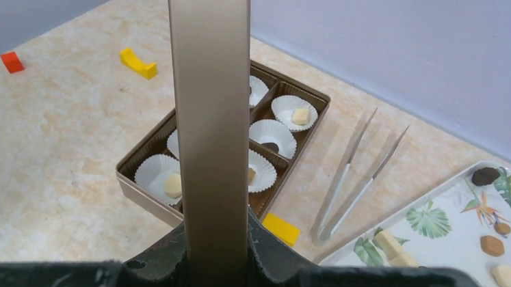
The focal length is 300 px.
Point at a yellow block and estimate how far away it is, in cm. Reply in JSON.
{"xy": [146, 70], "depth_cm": 55.4}
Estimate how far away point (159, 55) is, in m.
0.610
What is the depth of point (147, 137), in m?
0.424
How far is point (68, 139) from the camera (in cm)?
47.1
